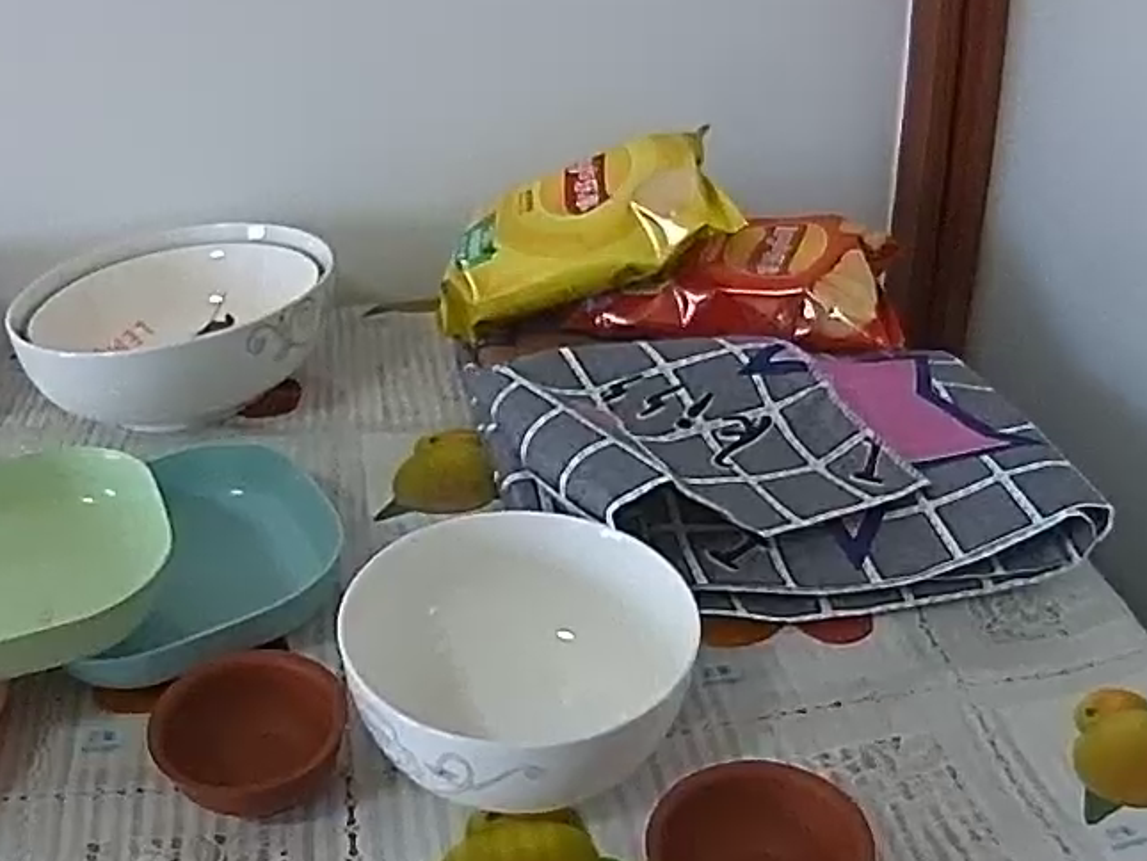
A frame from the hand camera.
<question>When the white bowl at [514, 651] is moved to the blue plate at [258, 539], does it go right or left in the photo?
A: right
B: left</question>
<answer>B: left</answer>
<question>Quick one: the white bowl at [514, 651] wider than 0.08 m?
A: No
B: Yes</question>
<answer>B: Yes</answer>
